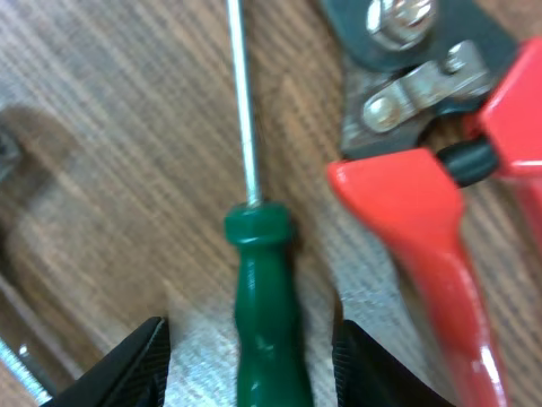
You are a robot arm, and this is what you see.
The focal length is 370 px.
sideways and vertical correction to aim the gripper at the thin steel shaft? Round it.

Left: 0.00 m, up: 0.07 m.

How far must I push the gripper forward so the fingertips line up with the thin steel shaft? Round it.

~0.02 m.

